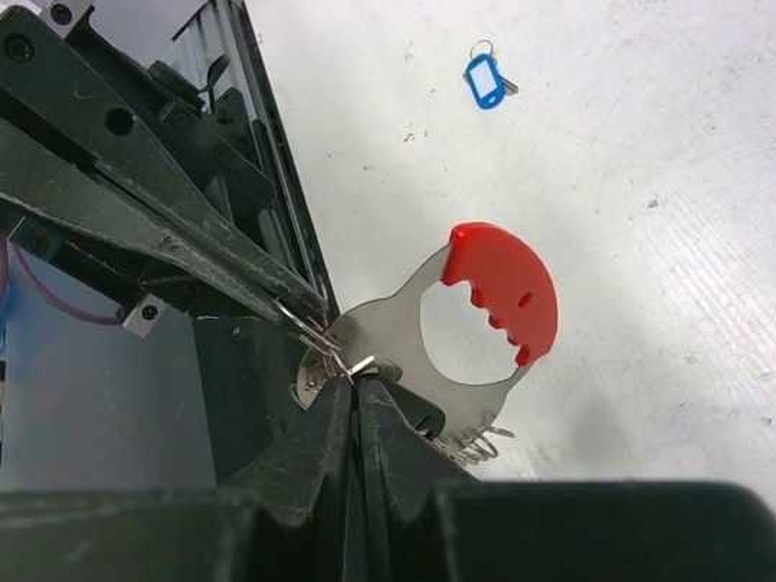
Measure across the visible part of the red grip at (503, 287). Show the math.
Actual size: about 2.6 cm
Opposite edges: (483, 306), (537, 257)
Size in pixels = sqrt((537 - 483)^2 + (306 - 257)^2) = 73 px
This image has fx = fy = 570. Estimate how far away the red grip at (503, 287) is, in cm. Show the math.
Distance from the camera = focal length * actual size / size in pixels = 570 * 2.6 / 73 = 20.3 cm
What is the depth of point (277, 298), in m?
0.16
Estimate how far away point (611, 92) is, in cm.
36.2
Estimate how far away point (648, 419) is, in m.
0.29
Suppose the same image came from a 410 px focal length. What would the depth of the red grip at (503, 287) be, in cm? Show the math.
Distance from the camera = focal length * actual size / size in pixels = 410 * 2.6 / 73 = 14.6 cm
